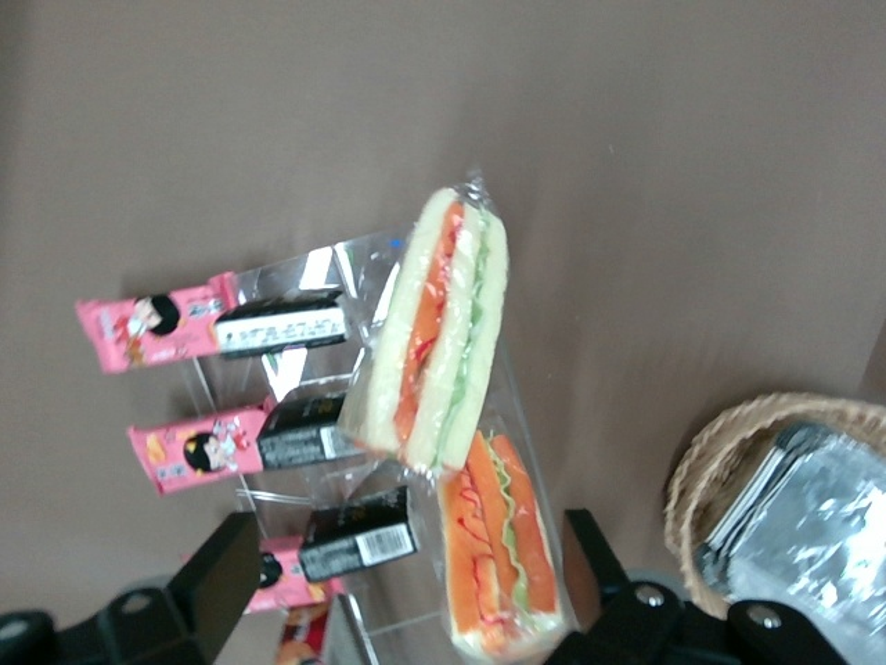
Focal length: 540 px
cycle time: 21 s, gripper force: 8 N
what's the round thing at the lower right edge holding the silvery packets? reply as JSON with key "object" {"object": "woven basket"}
Left or right of the claw is the sandwich at column 499, row 561? right
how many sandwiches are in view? Two sandwiches
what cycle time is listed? The listed cycle time is 21 s.
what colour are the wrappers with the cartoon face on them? The cartoon-face wrappers are pink.
how far in front of the tool tip is the sandwich at column 499, row 561, along the approach
In m, please. Digits only. 0.084
